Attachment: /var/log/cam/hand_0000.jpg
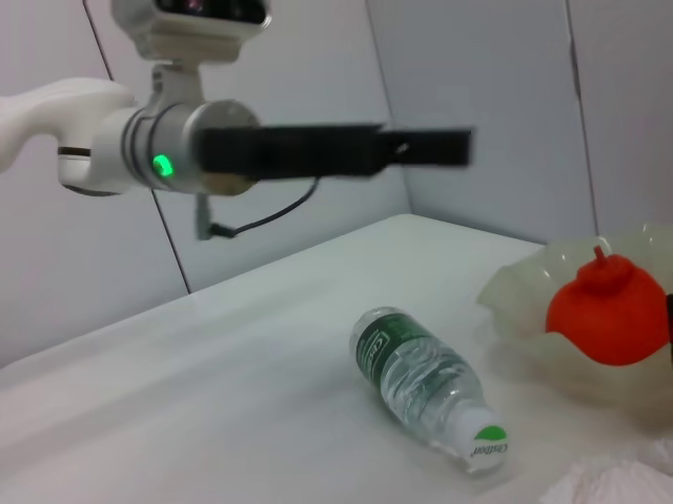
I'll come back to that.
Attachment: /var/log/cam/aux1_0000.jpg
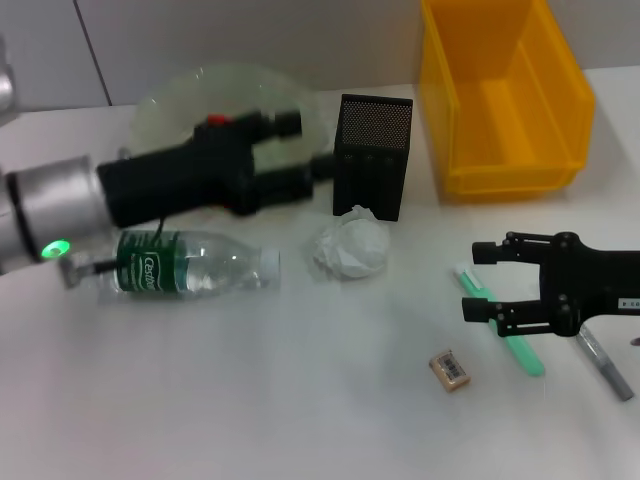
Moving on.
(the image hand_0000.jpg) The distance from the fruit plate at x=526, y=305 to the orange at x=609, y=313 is 3 in.
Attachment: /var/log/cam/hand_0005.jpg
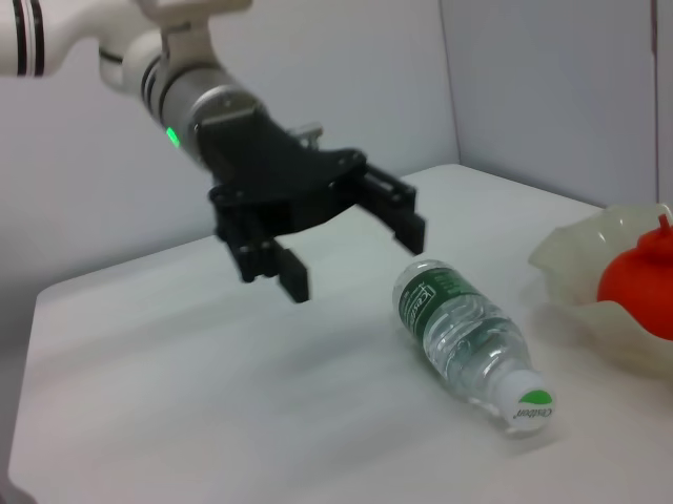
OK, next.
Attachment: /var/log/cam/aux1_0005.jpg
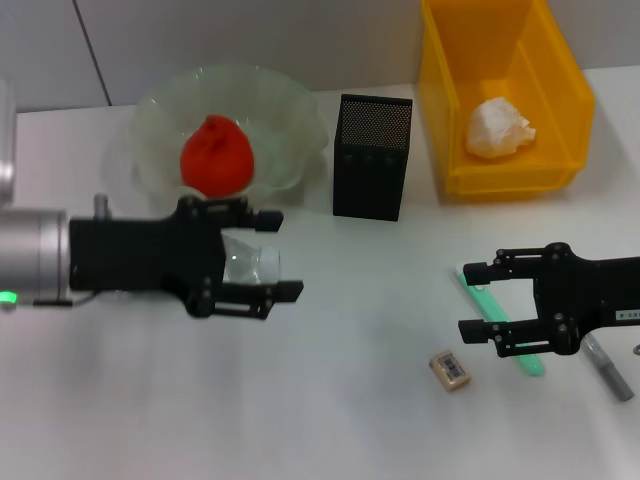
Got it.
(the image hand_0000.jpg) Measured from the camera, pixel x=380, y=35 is 35 in away.
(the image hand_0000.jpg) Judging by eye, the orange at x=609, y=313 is 17 in from the camera.
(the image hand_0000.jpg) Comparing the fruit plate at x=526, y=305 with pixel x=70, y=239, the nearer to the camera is the fruit plate at x=526, y=305.
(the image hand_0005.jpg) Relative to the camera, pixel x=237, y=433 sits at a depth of 18 in.
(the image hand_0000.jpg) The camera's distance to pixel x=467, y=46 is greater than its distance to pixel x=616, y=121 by 6 in.
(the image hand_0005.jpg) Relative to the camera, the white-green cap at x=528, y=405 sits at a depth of 14 in.
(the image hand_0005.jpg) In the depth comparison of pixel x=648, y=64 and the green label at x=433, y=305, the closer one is the green label at x=433, y=305.
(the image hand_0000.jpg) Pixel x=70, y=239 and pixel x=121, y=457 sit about 15 in from each other.
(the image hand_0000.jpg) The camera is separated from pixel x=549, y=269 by 22 in.
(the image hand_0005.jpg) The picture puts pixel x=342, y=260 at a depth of 27 in.
